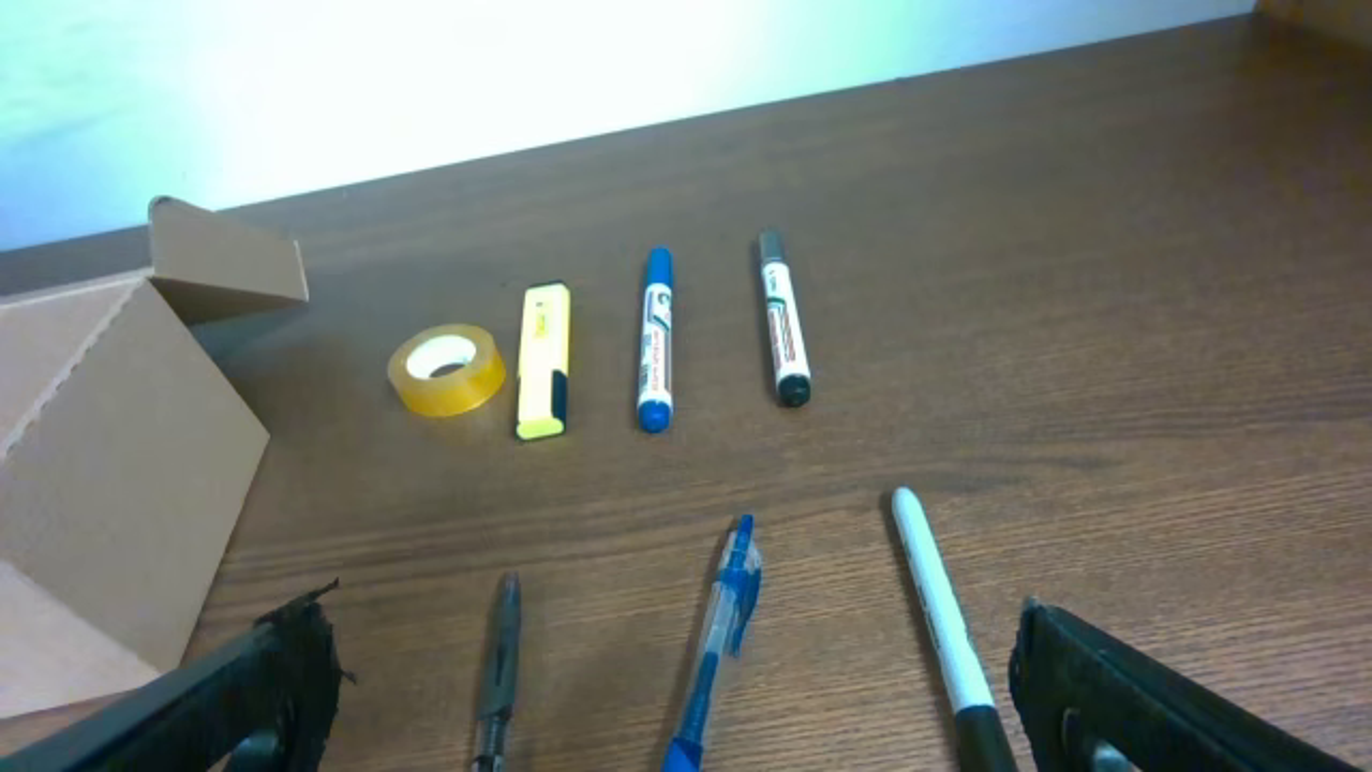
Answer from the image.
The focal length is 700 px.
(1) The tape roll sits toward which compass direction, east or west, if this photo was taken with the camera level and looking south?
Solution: east
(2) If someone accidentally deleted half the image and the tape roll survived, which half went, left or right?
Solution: right
